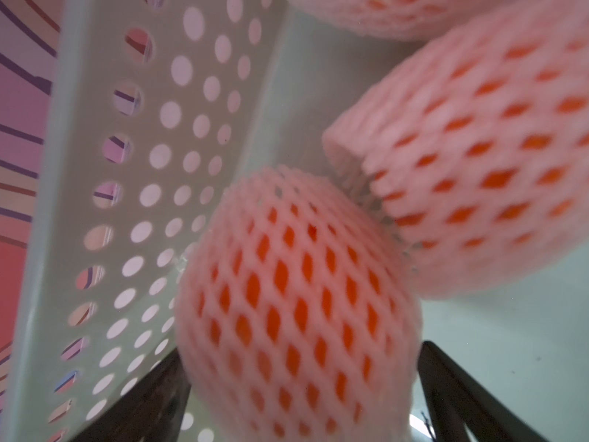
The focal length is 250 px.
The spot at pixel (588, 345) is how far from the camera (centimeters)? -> About 9.7 centimeters.
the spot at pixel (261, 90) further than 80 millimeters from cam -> yes
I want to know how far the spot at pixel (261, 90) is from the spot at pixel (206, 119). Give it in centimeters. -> It comes to 3.9 centimeters.
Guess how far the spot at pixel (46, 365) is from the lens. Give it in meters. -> About 0.089 meters.
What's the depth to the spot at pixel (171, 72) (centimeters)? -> Maybe 8.6 centimeters.
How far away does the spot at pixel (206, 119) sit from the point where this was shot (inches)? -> Depth: 4.2 inches.
